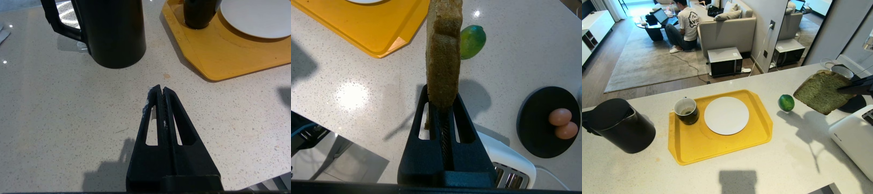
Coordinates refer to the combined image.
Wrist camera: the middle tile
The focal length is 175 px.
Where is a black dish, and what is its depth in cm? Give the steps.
Pixel: (534, 121)
Endpoints: (535, 155), (561, 88)
Size in the image = √((561 − 535)² + (155 − 88)²) = 72 px
Real size ≈ 20.3 cm
Distance = focal length × real size / size in the image = 175 × 20.3 / 72 = 49.3 cm
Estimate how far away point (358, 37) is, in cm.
38.6
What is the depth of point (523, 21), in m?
0.467
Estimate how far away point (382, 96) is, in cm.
40.7
